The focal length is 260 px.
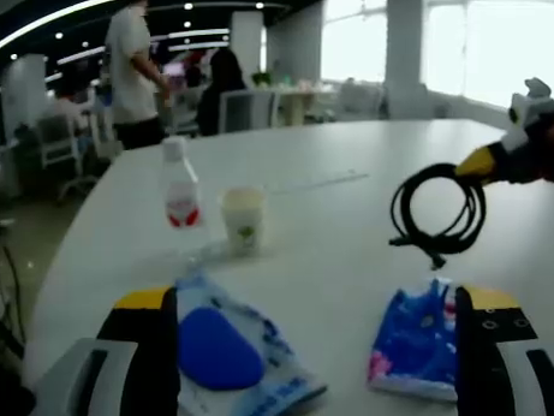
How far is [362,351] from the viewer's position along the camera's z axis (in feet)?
0.716

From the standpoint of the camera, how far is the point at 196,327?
239 mm

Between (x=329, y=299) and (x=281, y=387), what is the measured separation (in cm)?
13.3

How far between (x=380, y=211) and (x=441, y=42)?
104.31 inches

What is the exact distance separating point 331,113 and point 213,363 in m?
2.657

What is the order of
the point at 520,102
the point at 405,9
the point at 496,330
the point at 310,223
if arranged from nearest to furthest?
1. the point at 496,330
2. the point at 520,102
3. the point at 310,223
4. the point at 405,9

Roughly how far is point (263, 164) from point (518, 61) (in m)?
2.329

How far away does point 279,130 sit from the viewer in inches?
42.15

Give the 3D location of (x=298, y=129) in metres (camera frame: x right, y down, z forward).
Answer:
(0.090, -0.340, 1.069)

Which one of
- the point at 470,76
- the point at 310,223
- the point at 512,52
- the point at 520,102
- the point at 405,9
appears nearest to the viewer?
the point at 520,102

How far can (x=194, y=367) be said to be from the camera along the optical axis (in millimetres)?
196

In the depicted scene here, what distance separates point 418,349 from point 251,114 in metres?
1.592

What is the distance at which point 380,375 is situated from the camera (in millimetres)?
178

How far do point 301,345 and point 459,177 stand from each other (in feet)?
0.788

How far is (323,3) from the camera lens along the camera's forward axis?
3446 mm

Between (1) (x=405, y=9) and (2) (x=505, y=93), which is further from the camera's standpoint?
(1) (x=405, y=9)

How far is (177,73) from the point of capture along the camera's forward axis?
4.601 m

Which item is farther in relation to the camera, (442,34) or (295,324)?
(442,34)

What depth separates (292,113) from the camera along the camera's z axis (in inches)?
130.35

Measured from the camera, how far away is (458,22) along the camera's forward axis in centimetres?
153.1

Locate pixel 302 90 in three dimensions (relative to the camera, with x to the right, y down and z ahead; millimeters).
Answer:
(296, -1499, 3028)

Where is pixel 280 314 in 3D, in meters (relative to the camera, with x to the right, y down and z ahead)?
(0.001, 0.120, 0.272)
